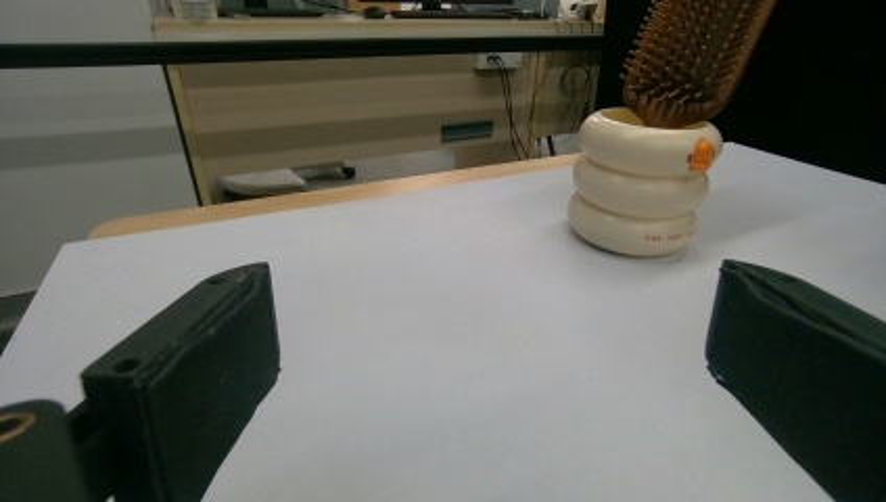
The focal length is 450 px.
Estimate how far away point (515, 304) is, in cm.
29.6
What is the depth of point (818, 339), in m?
0.067
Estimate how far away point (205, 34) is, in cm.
111.7
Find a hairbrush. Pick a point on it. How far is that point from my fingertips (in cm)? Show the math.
Where the fingertips would meet: pixel (485, 277), depth ≈ 11.2 cm
Hairbrush: pixel (698, 34), depth ≈ 32.4 cm
Ahead = object depth - fingertip depth = 32.4 - 11.2 = 21.2 cm
Right of the fingertips ≈ 17.5 cm
Down from the fingertips ≈ -16.2 cm
Total distance = √(ahead² + right² + down²) = √(21.2² + 17.5² + (-16.2)²) = 31.9 cm
